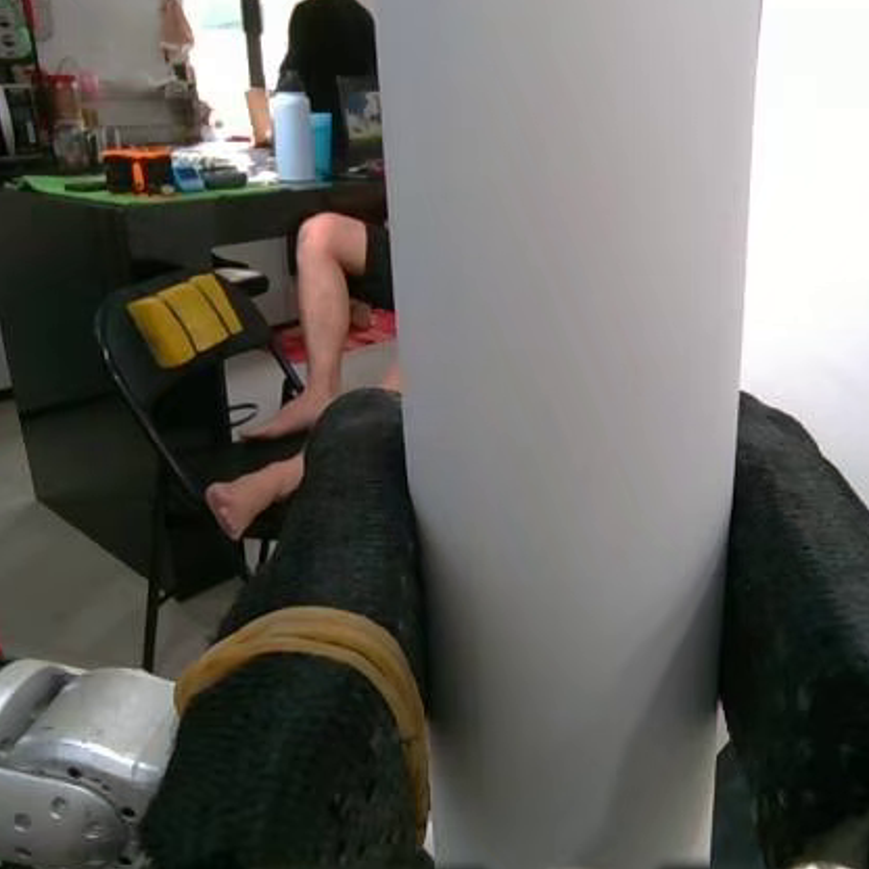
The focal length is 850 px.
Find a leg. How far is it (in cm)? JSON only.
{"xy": [565, 366], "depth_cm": 6.2}
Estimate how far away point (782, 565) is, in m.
0.07
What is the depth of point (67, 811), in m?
0.26
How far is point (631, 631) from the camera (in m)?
0.07
